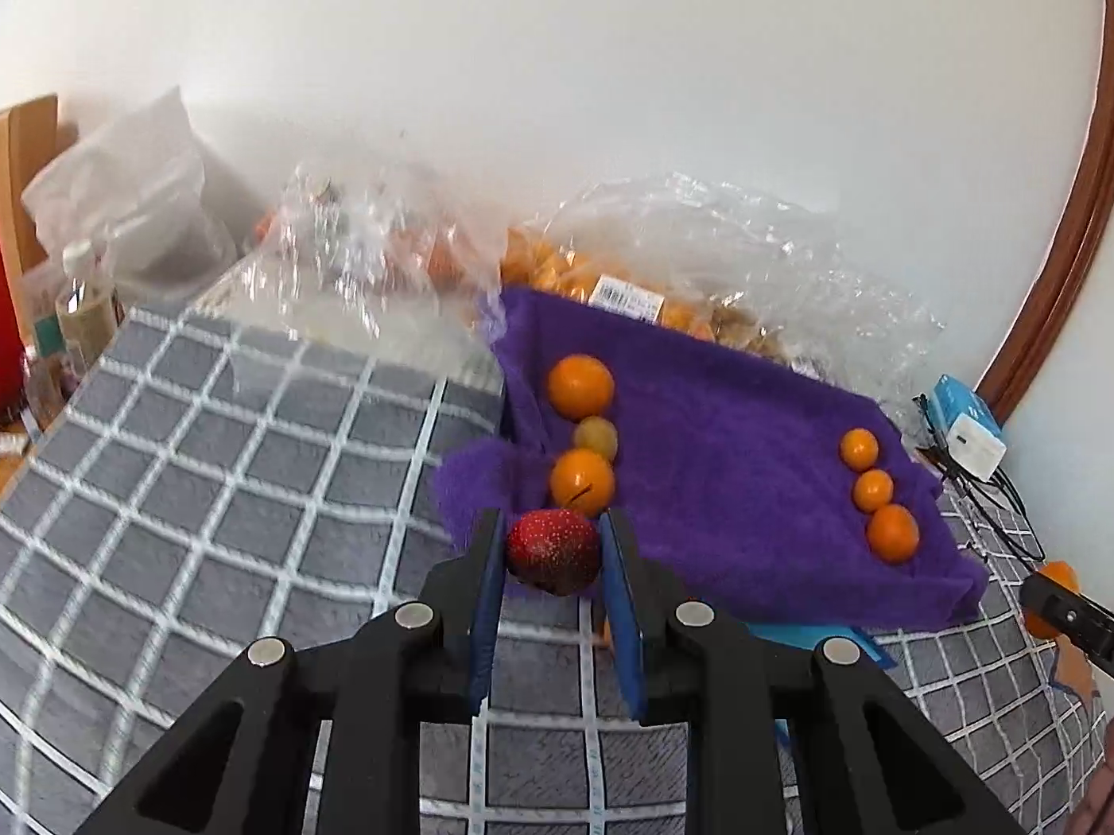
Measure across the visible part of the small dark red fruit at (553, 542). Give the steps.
Physical size ≈ 2.1 cm
Edges: (553, 508), (553, 594)
Apparent size = 594 - 508 = 86 px
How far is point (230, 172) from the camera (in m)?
0.426
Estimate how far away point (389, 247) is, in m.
0.304
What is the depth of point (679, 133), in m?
0.410
